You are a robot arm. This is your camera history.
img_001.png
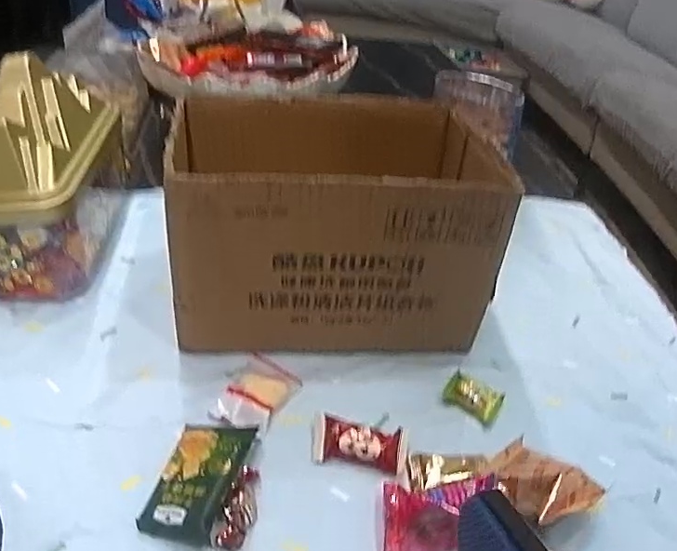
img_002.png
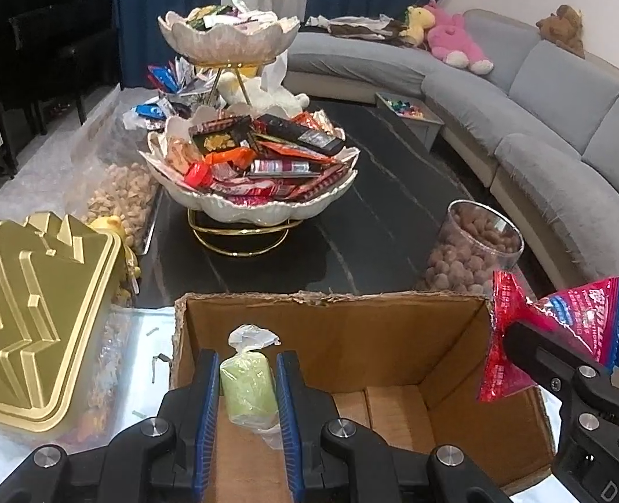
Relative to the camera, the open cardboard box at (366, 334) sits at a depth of 10.3 inches.
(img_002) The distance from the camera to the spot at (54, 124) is 62.7 inches.
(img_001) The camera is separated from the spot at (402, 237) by 14.7 inches.
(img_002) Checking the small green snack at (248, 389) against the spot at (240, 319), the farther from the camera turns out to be the spot at (240, 319).
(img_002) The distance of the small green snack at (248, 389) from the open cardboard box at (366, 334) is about 6.5 inches.
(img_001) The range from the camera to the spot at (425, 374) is 16.9 inches.
